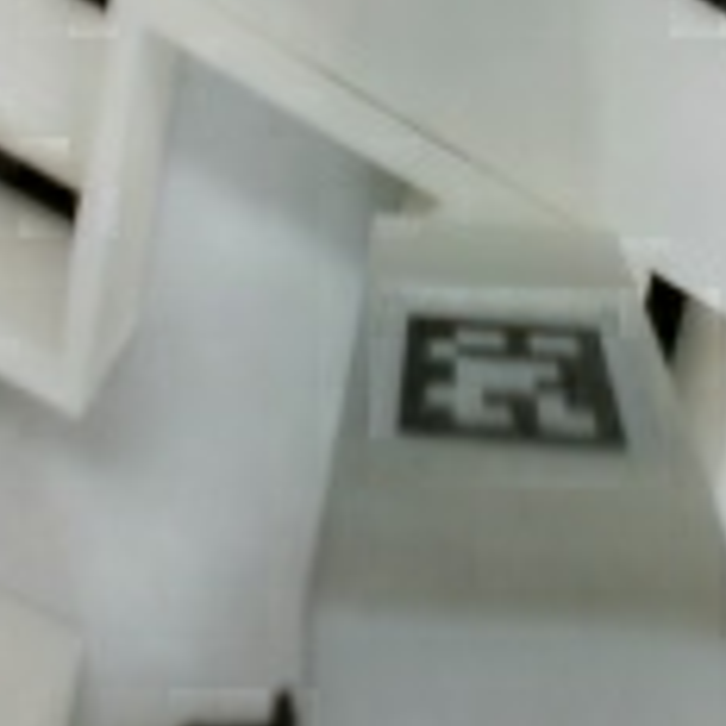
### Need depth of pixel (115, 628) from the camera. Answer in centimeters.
16.2 centimeters, roughly.

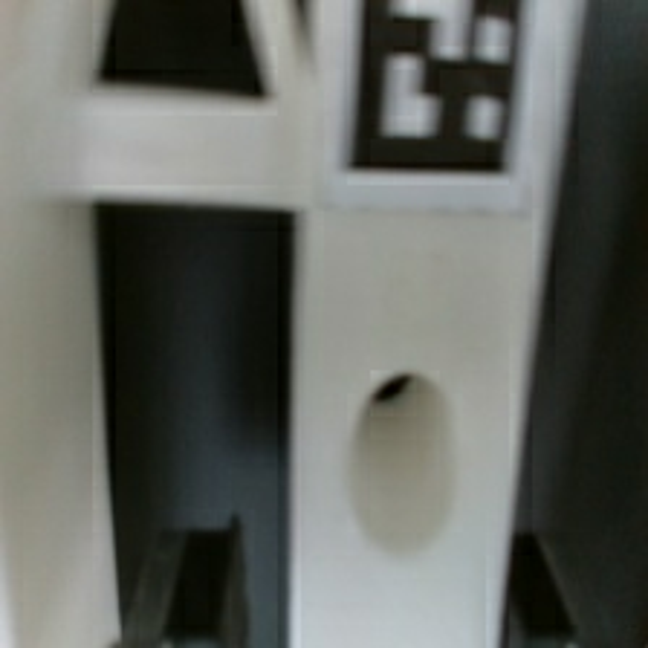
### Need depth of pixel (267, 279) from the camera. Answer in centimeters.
10.0 centimeters, roughly.

